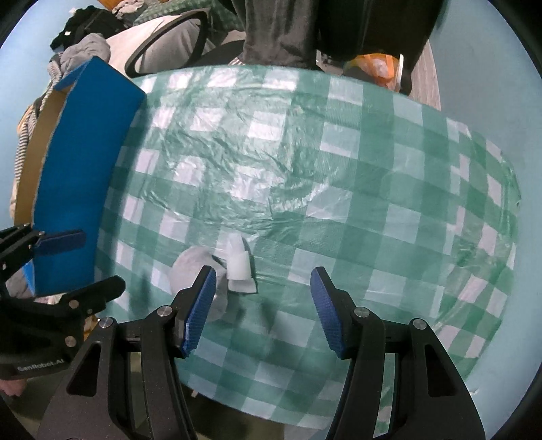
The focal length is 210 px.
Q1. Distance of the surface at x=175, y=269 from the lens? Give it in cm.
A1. 15.8 cm

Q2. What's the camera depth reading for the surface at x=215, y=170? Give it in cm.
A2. 19.5 cm

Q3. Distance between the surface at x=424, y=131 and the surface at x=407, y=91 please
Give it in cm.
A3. 85.5 cm

